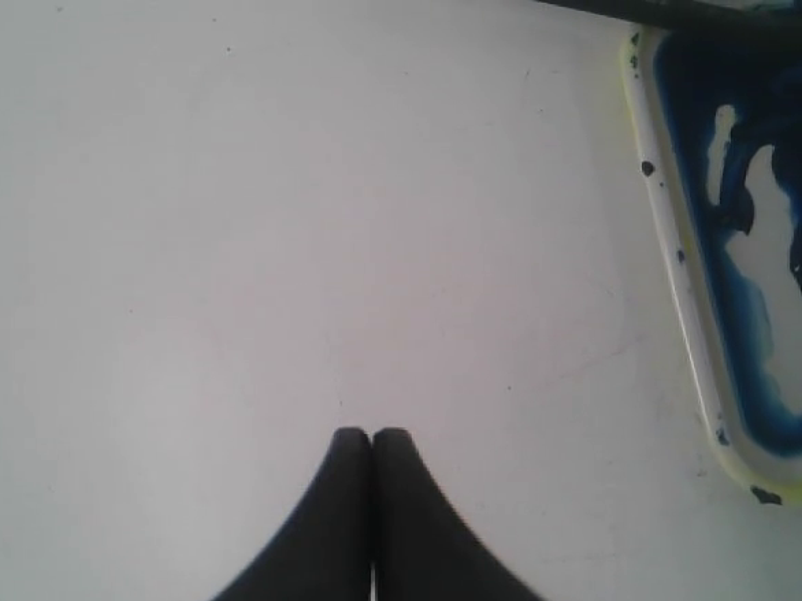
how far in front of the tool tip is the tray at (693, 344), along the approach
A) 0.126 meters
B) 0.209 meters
A
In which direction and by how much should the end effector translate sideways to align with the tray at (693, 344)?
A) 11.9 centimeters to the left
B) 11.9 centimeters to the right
B
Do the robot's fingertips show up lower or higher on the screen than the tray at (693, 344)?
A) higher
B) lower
B
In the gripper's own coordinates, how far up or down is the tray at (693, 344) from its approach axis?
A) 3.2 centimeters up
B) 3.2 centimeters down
B
